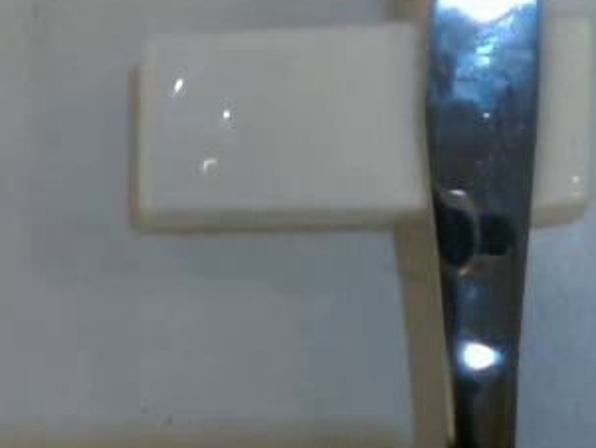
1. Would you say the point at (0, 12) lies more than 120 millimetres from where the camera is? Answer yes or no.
yes
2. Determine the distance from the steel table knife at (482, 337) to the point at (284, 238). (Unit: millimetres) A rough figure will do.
The steel table knife at (482, 337) and the point at (284, 238) are 39 millimetres apart.
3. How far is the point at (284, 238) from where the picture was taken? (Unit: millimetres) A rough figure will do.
Seen from the camera, the point at (284, 238) lies at a depth of 212 millimetres.
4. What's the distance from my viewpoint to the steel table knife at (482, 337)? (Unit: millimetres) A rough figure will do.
From where the picture was taken, the steel table knife at (482, 337) is about 198 millimetres away.
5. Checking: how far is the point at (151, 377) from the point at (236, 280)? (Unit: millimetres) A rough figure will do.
The segment joining the point at (151, 377) and the point at (236, 280) has a length of 23 millimetres.
